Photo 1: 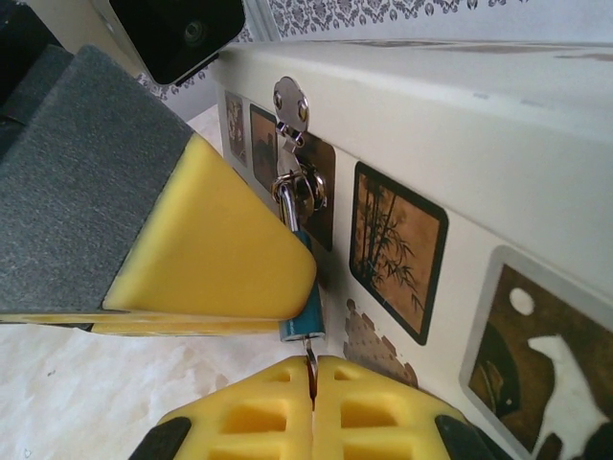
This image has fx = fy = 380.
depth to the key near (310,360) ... 8.6cm.
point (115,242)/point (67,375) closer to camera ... Point (115,242).
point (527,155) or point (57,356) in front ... Point (527,155).
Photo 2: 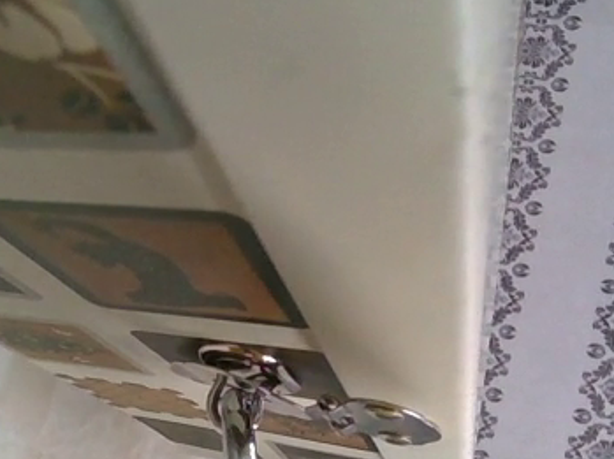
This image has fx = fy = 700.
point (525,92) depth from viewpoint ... 69.2cm.
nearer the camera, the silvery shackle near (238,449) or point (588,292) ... The silvery shackle near (238,449).
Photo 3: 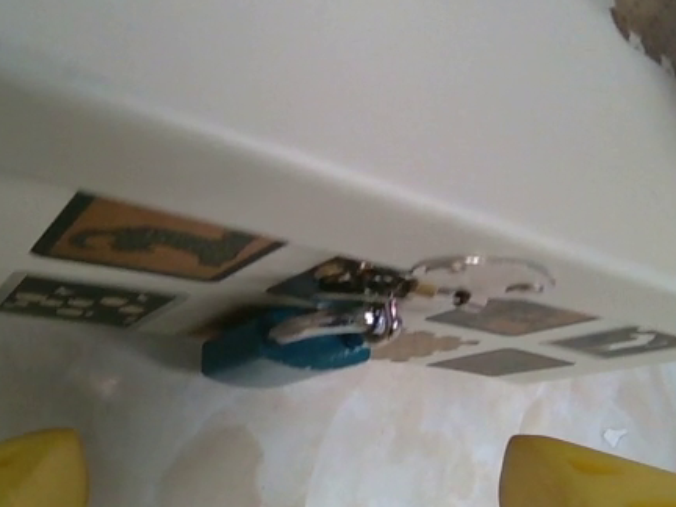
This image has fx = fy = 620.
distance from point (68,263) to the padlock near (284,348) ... 4.0cm.
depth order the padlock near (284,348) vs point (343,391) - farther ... Point (343,391).
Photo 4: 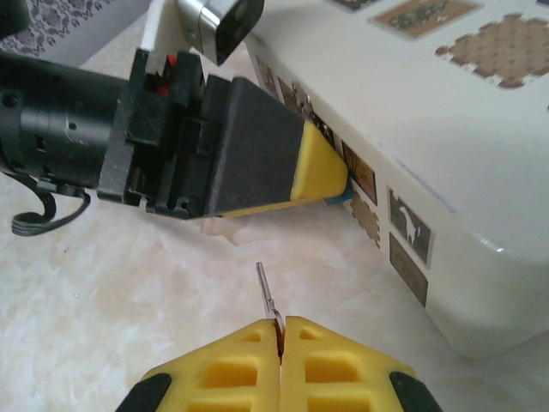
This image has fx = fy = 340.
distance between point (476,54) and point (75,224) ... 32.9cm.
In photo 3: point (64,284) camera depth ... 9.4cm.
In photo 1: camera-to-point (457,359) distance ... 6.5cm.
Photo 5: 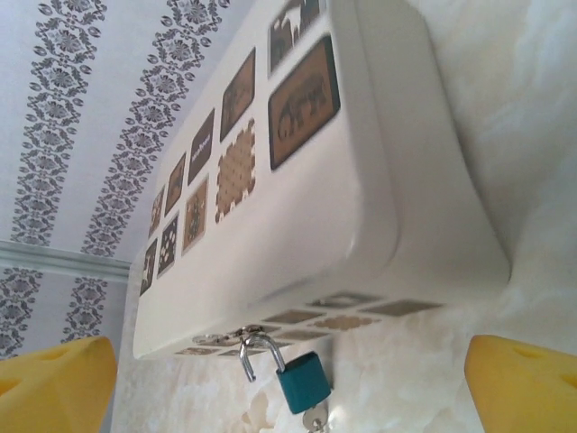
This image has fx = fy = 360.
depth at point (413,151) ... 11.8cm.
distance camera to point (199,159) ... 22.0cm.
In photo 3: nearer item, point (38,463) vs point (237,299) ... Point (38,463).
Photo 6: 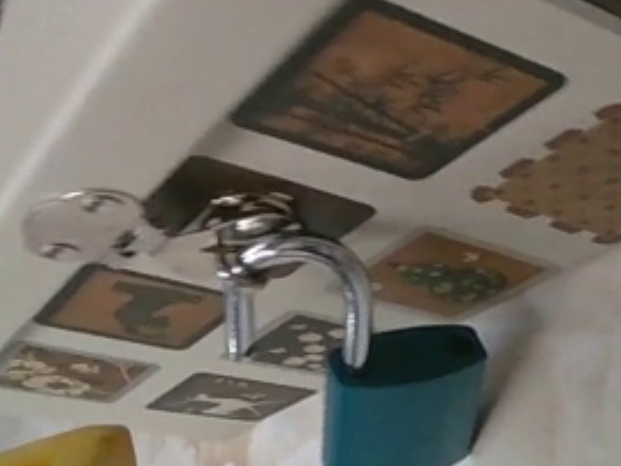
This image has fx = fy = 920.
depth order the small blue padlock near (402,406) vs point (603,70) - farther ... The small blue padlock near (402,406).
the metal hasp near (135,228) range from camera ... 12.6cm.
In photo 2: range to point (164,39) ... 4.7cm.
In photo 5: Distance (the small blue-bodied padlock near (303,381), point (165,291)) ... 9.9cm.
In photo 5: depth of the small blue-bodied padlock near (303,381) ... 18.7cm.
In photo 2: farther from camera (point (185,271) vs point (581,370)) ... Point (581,370).
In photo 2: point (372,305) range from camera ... 7.1cm.
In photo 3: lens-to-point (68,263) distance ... 8.5cm.
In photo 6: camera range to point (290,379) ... 19.6cm.
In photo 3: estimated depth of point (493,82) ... 7.9cm.
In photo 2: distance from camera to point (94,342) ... 11.2cm.
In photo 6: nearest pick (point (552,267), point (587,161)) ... Point (587,161).
